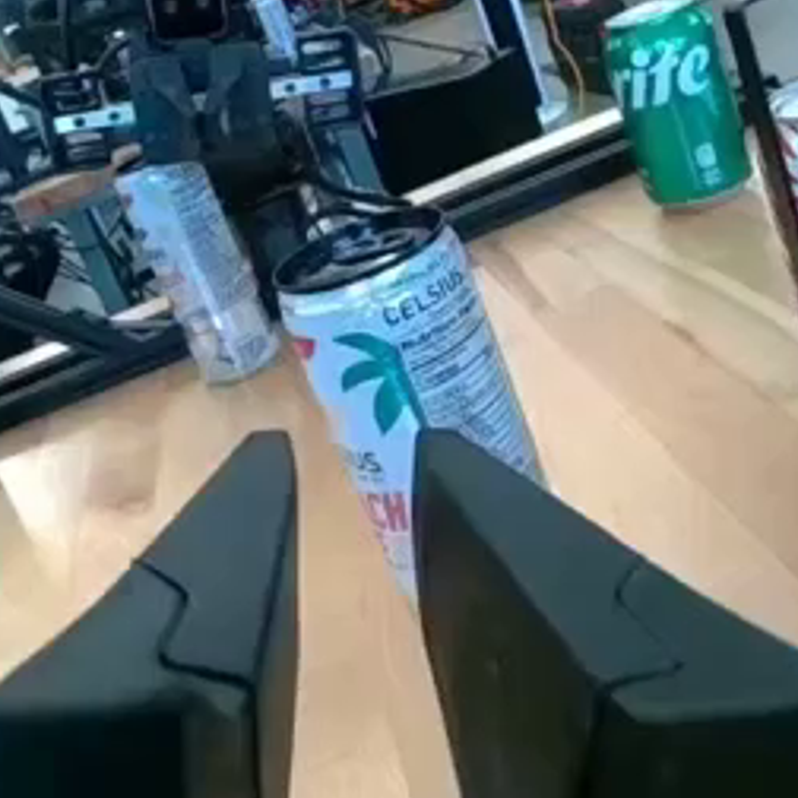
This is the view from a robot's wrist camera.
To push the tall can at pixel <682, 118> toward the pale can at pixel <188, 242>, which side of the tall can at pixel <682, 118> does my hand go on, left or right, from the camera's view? Right.
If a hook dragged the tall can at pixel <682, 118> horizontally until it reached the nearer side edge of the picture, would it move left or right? Right.
